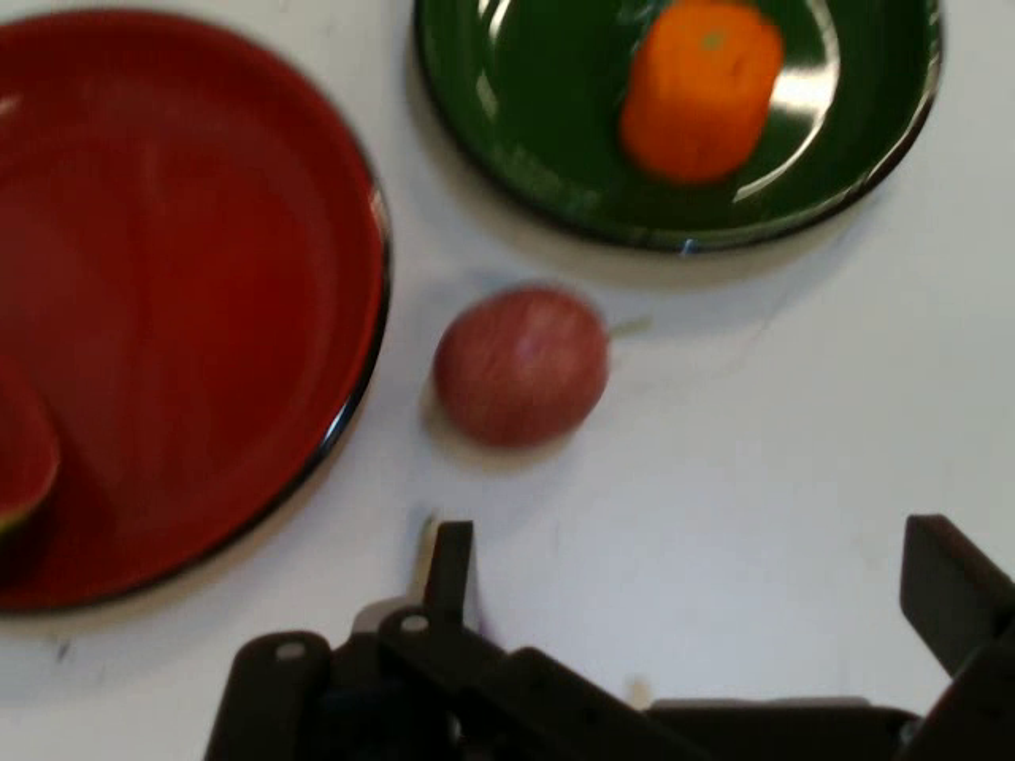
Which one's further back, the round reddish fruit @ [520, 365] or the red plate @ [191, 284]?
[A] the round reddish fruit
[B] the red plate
[B] the red plate
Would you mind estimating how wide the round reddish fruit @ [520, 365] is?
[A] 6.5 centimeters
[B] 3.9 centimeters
[A] 6.5 centimeters
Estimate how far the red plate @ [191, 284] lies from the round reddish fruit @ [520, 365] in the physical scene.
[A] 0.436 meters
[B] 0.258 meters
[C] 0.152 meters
[C] 0.152 meters
